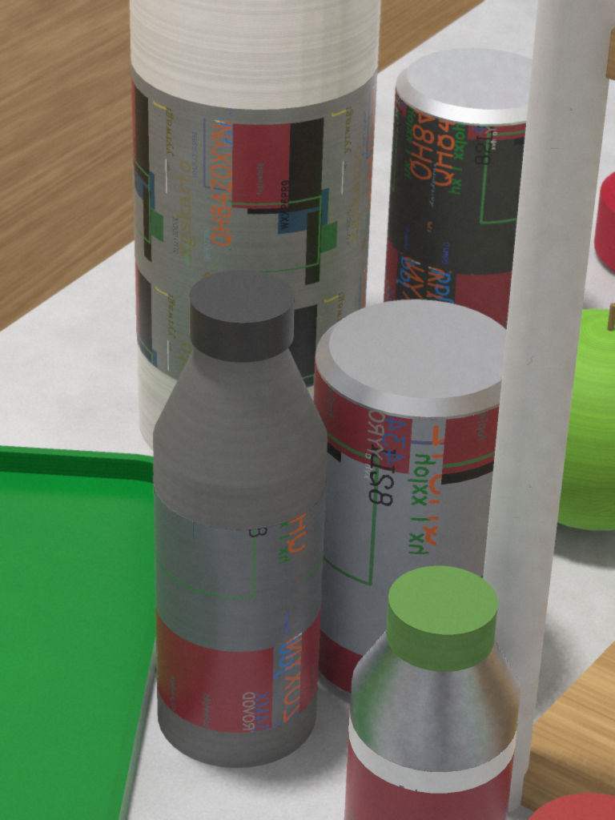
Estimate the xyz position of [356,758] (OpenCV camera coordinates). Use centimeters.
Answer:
(1.4, 9.9, 58.1)

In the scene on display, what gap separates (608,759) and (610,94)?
0.527 meters

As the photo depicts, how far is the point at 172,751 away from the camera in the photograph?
656 mm

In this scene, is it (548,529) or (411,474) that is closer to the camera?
(548,529)

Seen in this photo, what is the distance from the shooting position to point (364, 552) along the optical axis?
641 mm

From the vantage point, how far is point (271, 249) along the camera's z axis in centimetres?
72.6

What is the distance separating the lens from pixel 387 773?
570 millimetres

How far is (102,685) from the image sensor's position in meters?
0.677

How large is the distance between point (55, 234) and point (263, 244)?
627 mm

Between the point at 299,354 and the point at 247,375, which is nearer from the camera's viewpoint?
the point at 247,375

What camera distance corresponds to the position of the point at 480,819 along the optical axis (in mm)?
580

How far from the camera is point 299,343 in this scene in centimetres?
75.1

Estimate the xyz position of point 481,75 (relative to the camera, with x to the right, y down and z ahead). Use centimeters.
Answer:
(6.8, -13.1, 80.4)

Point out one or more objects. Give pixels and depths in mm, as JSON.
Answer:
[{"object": "bottle", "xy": [433, 706], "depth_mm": 558}]

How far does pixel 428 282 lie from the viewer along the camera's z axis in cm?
82.0

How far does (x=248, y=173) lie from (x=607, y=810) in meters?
0.359

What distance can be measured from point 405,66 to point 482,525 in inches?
20.44

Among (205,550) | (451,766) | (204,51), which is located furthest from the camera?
(204,51)
